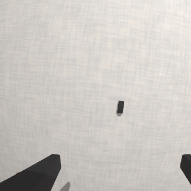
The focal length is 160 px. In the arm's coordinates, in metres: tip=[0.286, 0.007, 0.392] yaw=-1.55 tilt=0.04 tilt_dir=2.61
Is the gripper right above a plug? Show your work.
Plug: pixel (120, 108)
Where the gripper would land: (117, 98)
Offset right in the image ≈ 0.011 m
Offset up in the image ≈ -0.023 m
Image right, in the arm's axes = (cos(yaw), sin(yaw)) = (cos(-1.55), sin(-1.55)) = (0.021, -1.000)
Image up, in the arm's axes = (-sin(yaw), cos(yaw)) = (1.000, 0.021)
Move = offset right × image right + offset up × image up = 0.011 × (0.021, -1.000) + (-0.023) × (1.000, 0.021) = (-0.023, -0.011) m
Target = tip + move = (0.286, 0.007) + (-0.023, -0.011) = (0.263, -0.004) m
Distance to move = √((-0.023)² + (-0.011)²) = 0.025 m
Lined up (within 0.02 m)? 0.025 ≥ 0.02, so no
